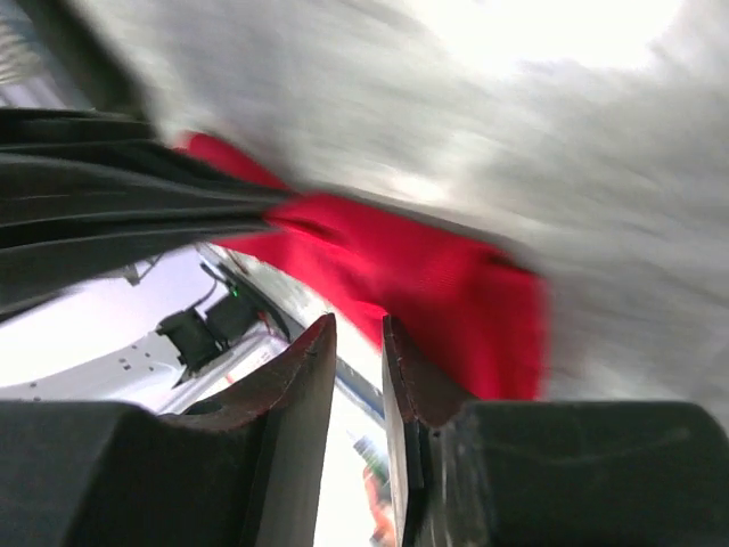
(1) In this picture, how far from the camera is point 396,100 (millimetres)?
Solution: Looks like 101 mm.
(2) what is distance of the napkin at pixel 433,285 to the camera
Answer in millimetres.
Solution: Approximately 122 mm.
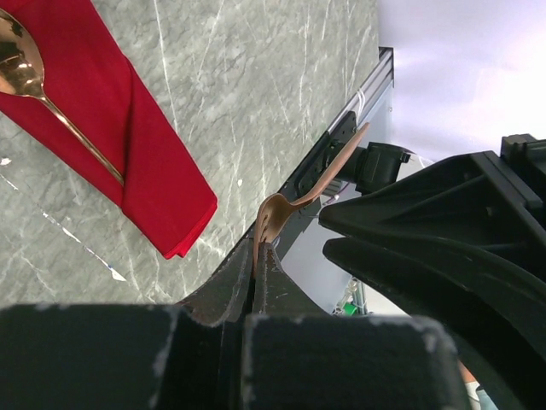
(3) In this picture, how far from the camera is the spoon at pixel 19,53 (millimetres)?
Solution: Looks like 192 mm.
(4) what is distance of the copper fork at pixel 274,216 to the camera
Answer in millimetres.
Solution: Approximately 160 mm.
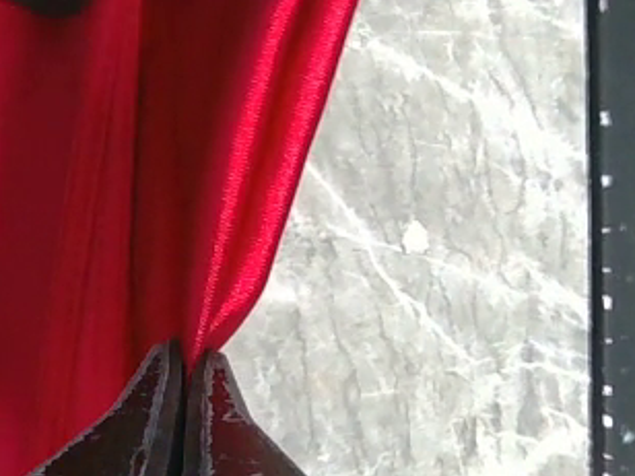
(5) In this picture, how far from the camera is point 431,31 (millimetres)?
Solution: Looks like 245 mm.
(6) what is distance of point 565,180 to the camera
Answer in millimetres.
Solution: Approximately 276 mm.
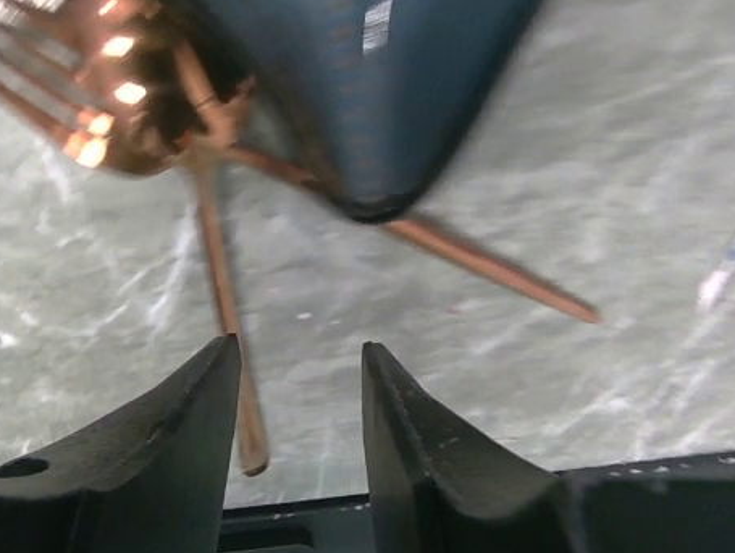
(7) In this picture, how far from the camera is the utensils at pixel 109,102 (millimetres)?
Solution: Looks like 139 mm.
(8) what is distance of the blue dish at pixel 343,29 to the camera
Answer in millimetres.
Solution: Approximately 127 mm.
